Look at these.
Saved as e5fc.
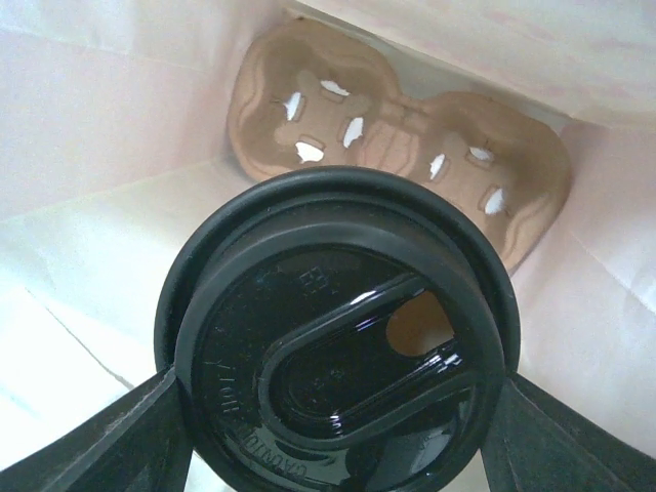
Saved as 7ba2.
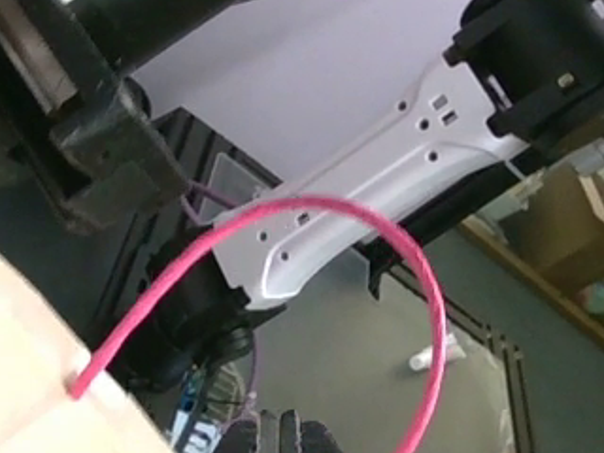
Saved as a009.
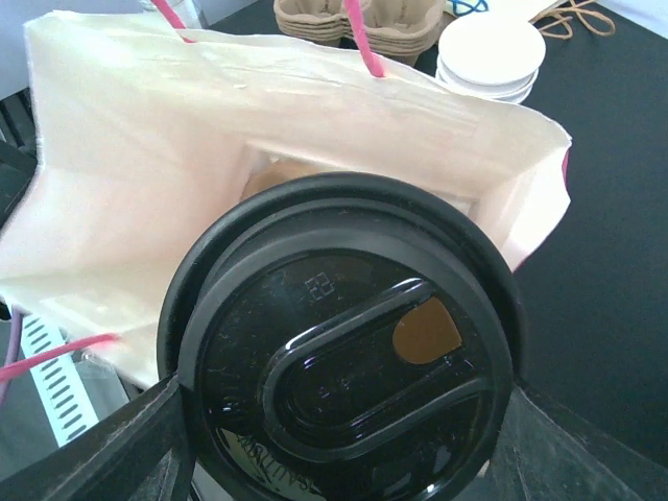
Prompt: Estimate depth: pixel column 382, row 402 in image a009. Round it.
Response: 9 cm

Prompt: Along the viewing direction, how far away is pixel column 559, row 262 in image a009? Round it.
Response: 41 cm

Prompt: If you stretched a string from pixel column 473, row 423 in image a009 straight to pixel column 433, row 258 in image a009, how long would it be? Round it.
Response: 3 cm

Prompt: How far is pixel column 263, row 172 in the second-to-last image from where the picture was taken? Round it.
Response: 83 cm

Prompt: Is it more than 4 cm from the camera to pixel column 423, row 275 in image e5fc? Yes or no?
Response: yes

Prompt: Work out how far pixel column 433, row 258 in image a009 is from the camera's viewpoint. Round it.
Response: 8 cm

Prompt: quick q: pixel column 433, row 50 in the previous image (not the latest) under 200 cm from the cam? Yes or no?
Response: yes

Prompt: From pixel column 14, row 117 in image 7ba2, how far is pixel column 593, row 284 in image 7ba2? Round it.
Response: 337 cm

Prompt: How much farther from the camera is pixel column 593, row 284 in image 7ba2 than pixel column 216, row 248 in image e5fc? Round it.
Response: 314 cm

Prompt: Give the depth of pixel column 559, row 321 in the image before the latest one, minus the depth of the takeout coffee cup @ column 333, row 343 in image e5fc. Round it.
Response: 294 cm

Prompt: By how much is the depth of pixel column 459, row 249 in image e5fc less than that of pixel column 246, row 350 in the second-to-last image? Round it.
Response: 40 cm

